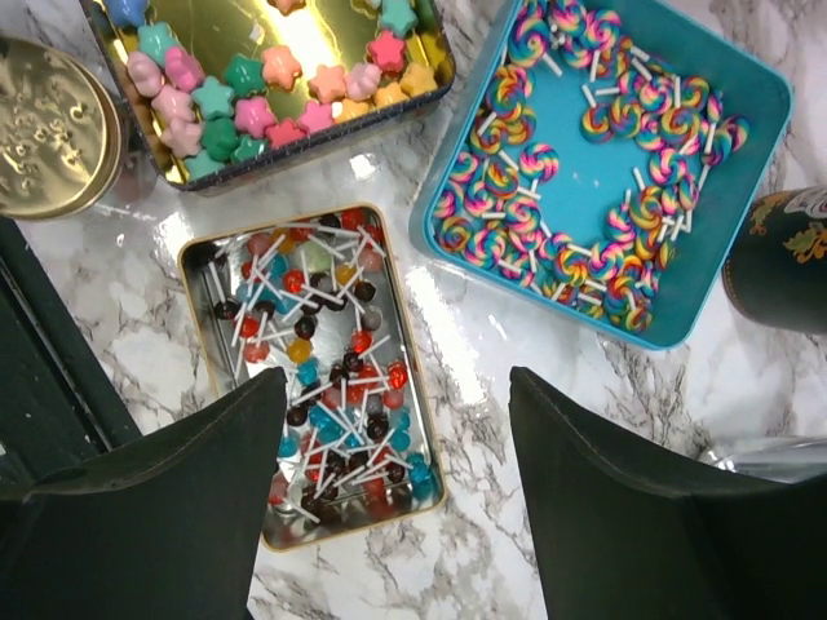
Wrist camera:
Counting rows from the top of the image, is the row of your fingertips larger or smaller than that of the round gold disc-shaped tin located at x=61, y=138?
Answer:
The row number is larger for the fingertips.
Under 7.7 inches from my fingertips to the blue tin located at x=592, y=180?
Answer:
Nope
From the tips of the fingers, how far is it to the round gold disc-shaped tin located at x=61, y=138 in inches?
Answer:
8.3 inches, roughly.
